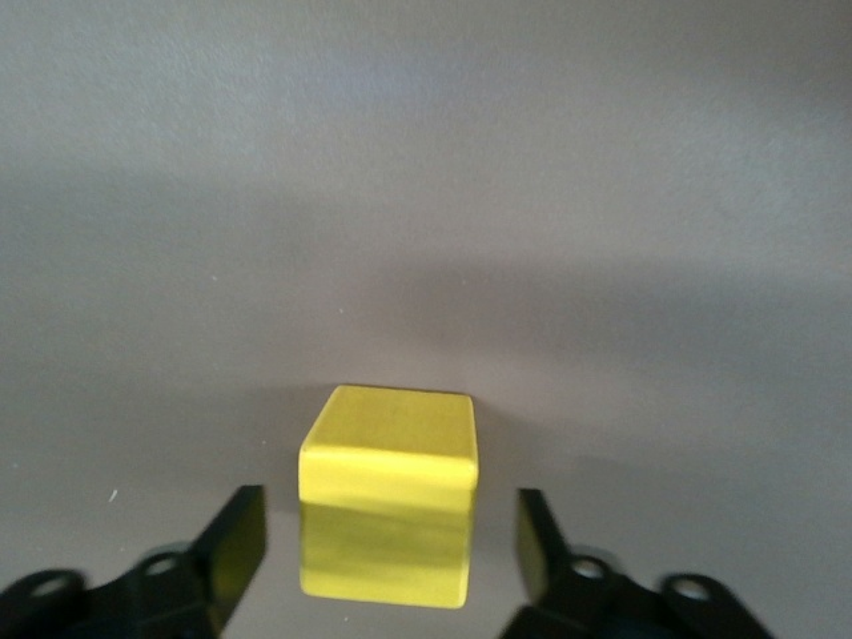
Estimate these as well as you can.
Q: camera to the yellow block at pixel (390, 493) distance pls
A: 14.5 cm
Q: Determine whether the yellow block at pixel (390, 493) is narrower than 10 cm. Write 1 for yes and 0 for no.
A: 1
